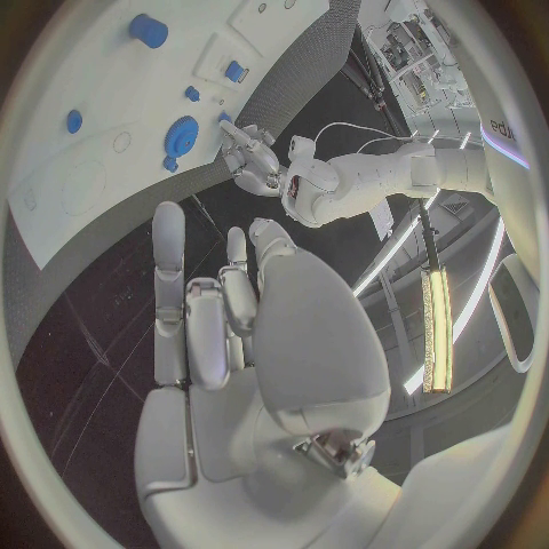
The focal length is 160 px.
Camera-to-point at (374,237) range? 1011 mm
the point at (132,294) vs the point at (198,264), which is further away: the point at (198,264)
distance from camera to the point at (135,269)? 552 mm
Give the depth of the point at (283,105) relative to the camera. 375 mm
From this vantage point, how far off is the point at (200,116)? 188 mm
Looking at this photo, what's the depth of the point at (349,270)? 1110 mm
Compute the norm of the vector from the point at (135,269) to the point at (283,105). 799 mm
